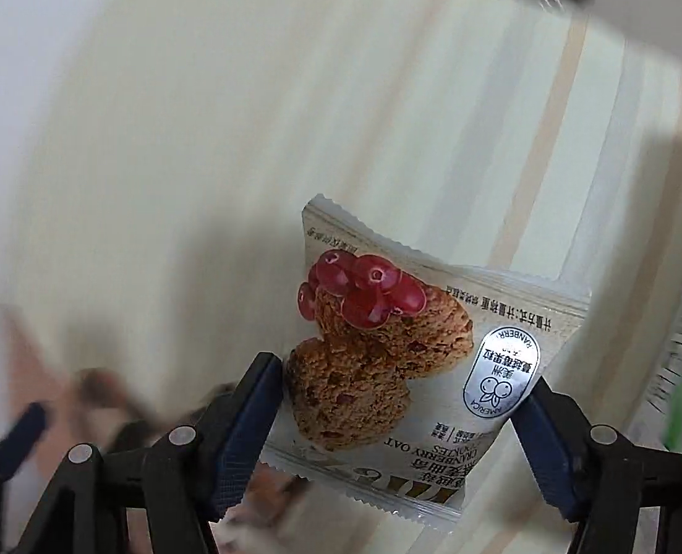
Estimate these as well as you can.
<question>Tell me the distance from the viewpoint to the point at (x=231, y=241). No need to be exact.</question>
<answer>About 8 in.</answer>
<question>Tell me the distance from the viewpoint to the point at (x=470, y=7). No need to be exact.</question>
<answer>About 6 in.</answer>
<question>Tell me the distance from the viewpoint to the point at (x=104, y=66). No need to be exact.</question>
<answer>About 10 in.</answer>
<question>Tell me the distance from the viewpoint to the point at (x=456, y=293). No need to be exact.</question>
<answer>About 3 in.</answer>
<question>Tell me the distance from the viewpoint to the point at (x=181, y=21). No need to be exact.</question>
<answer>About 9 in.</answer>
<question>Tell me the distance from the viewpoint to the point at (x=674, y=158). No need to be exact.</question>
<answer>About 5 in.</answer>
